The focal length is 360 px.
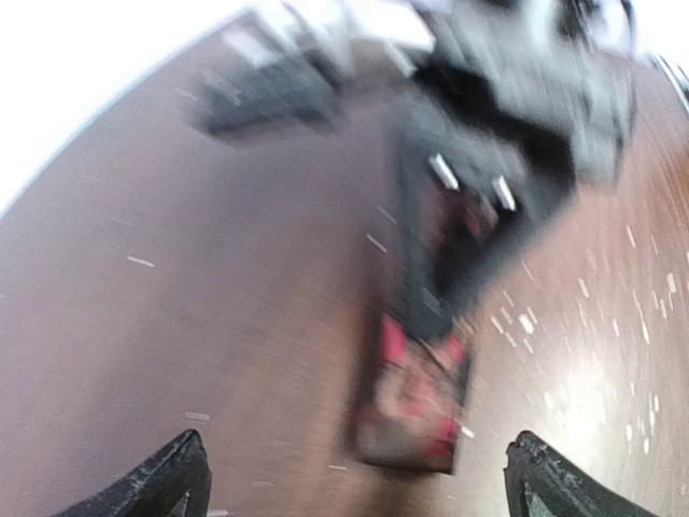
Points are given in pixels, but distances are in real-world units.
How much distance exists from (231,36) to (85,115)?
0.258 m

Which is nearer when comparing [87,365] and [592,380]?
[592,380]

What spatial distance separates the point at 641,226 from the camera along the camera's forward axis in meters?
0.203

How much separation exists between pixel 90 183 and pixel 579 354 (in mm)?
419

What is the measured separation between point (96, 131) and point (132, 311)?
12.25 inches

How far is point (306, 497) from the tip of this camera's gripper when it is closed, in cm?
6.9

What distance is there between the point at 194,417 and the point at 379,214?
0.521 feet

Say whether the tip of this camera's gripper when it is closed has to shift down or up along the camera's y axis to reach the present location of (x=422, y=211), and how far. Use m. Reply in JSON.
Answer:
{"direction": "up", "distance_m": 0.073}

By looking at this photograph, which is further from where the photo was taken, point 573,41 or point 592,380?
point 592,380

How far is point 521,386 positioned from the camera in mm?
157

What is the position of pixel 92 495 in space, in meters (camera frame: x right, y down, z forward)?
(-0.142, 0.123, 0.135)

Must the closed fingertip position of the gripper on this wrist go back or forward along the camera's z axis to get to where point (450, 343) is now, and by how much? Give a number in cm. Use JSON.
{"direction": "forward", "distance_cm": 5.8}

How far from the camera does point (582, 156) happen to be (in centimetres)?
8.6

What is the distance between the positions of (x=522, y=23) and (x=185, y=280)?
0.716ft

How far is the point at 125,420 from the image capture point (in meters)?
0.160

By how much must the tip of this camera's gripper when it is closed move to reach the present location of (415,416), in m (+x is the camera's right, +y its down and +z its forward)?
(0.025, 0.010, 0.052)

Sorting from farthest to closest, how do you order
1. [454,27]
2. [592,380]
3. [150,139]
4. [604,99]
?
[150,139]
[592,380]
[454,27]
[604,99]

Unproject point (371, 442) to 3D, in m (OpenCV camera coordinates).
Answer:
(0.008, 0.075, 0.145)

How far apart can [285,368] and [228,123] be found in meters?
0.116

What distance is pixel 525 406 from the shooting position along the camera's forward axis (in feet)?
0.495

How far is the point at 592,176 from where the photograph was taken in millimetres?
88

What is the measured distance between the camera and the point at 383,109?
295 mm

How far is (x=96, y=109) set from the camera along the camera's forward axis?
377mm

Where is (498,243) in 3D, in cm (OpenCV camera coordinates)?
(5.7, -1.0, 13.3)

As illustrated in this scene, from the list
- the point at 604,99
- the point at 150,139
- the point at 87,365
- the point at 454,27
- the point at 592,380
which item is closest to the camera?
the point at 604,99

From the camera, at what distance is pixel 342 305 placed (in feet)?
0.627
